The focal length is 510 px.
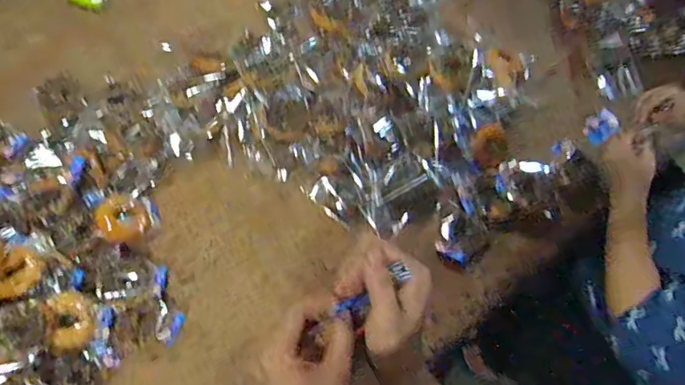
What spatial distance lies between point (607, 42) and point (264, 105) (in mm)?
789

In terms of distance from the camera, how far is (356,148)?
3.188 feet

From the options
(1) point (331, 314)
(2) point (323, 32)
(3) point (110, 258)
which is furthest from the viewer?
(2) point (323, 32)

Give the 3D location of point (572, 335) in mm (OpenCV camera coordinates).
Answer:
(394, 246, 853)

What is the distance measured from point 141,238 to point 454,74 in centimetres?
65.7

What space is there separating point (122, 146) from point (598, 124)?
955 mm

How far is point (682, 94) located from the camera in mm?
917

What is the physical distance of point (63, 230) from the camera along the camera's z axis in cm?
89.9

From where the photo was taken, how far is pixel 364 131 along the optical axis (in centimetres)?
97.6

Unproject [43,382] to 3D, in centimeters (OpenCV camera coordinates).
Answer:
(-47.5, 30.3, 81.8)

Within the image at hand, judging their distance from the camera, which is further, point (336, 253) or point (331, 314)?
point (336, 253)

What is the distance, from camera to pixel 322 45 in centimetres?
102.3

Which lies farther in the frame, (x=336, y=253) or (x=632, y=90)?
(x=632, y=90)

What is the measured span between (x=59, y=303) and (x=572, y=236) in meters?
0.879

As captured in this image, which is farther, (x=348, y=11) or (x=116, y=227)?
(x=348, y=11)

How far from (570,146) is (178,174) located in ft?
2.496

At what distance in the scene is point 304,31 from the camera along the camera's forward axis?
40.76 inches

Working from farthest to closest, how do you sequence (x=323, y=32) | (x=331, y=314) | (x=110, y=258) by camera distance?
(x=323, y=32) → (x=110, y=258) → (x=331, y=314)

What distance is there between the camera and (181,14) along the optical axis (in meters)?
1.172

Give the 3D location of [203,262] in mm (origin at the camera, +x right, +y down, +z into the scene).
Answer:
(-256, 129, 939)

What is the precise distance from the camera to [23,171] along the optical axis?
0.929 meters

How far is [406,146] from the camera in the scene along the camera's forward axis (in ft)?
3.210

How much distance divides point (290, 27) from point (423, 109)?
320 mm
